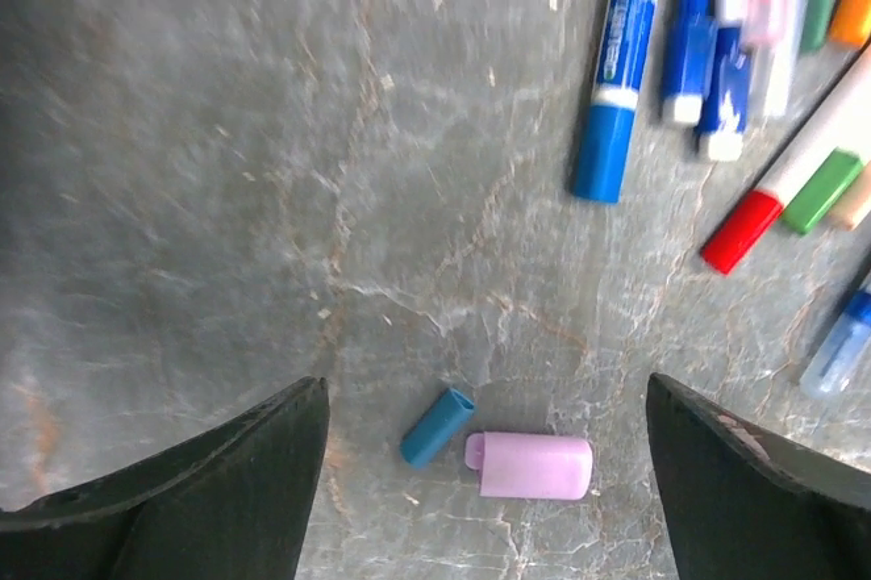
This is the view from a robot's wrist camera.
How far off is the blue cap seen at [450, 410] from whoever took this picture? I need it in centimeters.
I'd estimate 20.3 cm.
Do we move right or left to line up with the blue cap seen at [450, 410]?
Left, I think.
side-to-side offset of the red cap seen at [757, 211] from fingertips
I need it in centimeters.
9.3 cm to the right, approximately.
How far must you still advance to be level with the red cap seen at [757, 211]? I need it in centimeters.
The red cap seen at [757, 211]: 7.0 cm.
